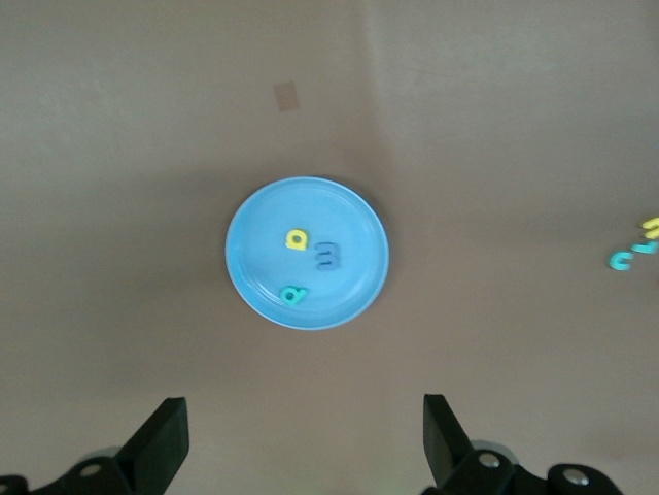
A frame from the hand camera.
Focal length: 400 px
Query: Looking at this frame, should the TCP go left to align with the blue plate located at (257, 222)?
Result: Yes.
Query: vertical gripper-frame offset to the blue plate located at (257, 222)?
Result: Up by 7.0 centimeters.
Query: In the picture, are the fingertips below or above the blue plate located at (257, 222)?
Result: Below.
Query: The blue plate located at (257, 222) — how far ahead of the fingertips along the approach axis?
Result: 33.5 centimeters.
